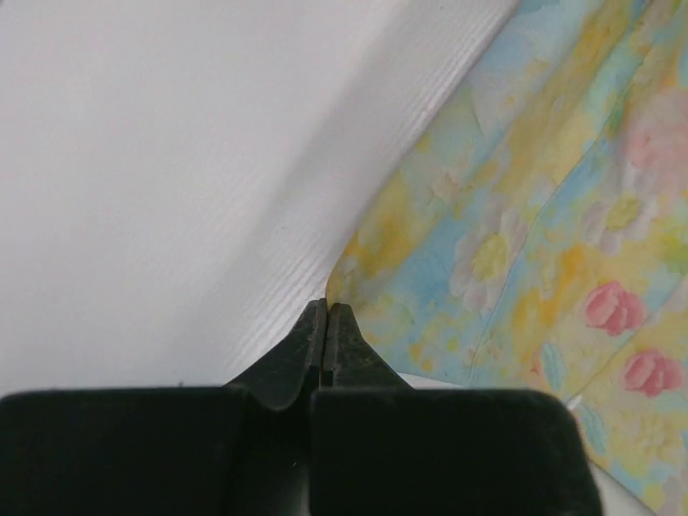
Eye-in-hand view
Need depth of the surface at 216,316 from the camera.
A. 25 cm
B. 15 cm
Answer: A
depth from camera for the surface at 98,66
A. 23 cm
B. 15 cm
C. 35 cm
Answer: A
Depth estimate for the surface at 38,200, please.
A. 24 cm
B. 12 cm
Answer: A
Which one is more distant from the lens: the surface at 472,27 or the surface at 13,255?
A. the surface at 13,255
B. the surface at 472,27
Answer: A
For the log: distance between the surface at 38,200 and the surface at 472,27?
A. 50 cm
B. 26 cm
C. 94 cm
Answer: B
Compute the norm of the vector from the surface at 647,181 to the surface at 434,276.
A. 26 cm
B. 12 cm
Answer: B
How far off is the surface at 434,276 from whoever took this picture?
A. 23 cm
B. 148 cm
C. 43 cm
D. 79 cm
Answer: A
